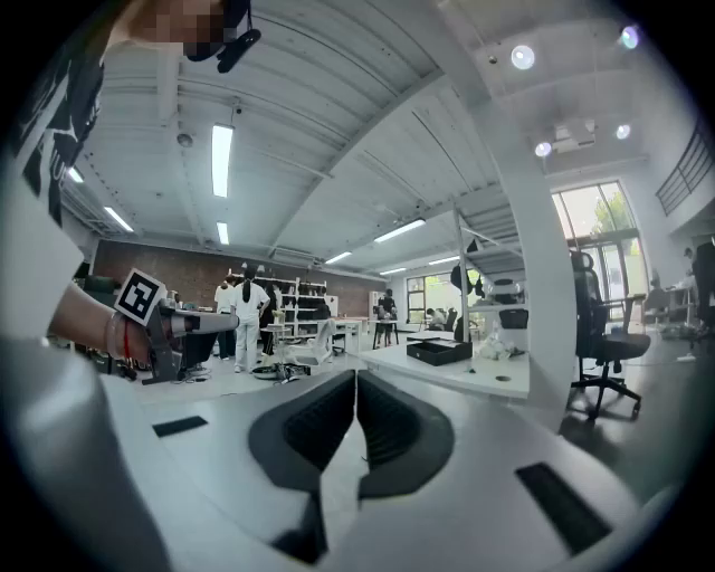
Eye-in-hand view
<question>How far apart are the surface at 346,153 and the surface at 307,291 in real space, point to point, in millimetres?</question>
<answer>It's about 4350 mm.</answer>
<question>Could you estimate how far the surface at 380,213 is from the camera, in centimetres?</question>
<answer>Approximately 328.9 cm.</answer>
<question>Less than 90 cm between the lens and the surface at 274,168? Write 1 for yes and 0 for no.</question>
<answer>0</answer>
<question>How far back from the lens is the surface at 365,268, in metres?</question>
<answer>Close to 5.982 m.</answer>
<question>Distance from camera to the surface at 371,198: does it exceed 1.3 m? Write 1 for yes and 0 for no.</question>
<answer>1</answer>
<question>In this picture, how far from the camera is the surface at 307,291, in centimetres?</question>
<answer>Depth: 532.3 cm.</answer>
